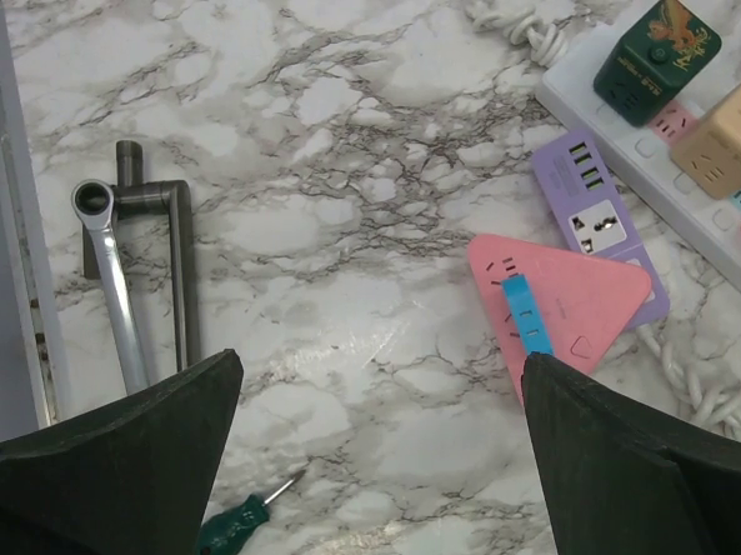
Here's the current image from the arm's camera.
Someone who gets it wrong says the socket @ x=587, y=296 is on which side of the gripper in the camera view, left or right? left
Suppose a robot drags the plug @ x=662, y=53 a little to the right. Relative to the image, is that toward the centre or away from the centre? away from the centre
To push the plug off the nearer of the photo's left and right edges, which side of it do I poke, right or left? left
